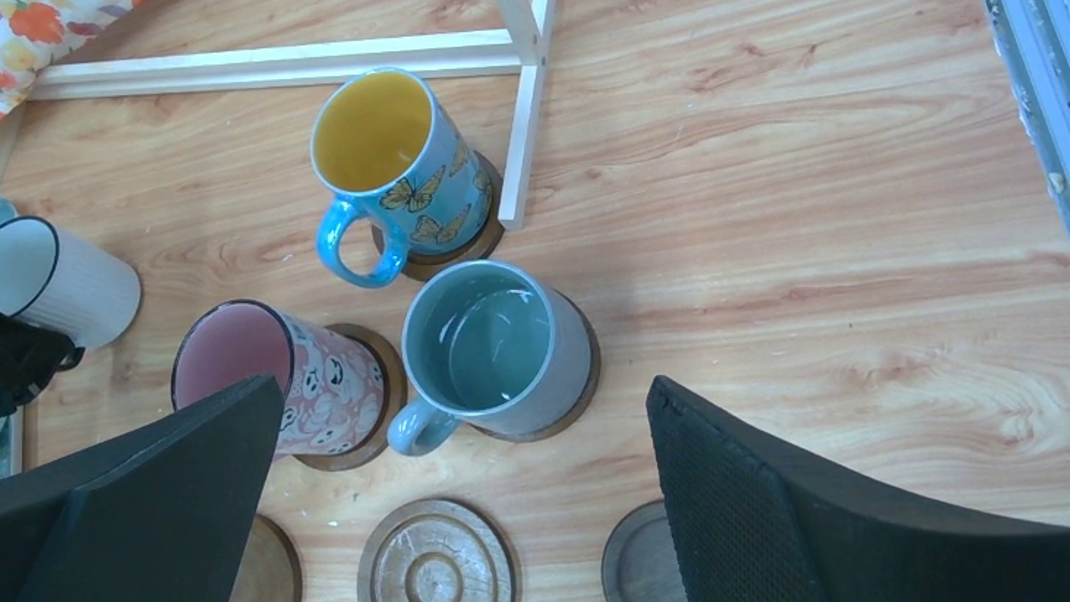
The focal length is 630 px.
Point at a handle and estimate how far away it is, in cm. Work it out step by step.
Location: (420, 429)
Edges: (398, 450), (438, 410)
Apparent size = sqrt((438 - 398)^2 + (450 - 410)^2) = 57 px
Actual size ≈ 3.4 cm
Distance from the camera = focal length * actual size / apparent size = 630 * 3.4 / 57 = 37.6 cm
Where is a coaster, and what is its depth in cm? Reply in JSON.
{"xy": [438, 573], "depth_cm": 41.6}
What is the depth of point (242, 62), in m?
0.553
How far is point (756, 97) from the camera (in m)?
0.436
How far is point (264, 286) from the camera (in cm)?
52.8
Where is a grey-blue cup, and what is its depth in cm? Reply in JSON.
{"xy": [494, 334], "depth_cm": 43.6}
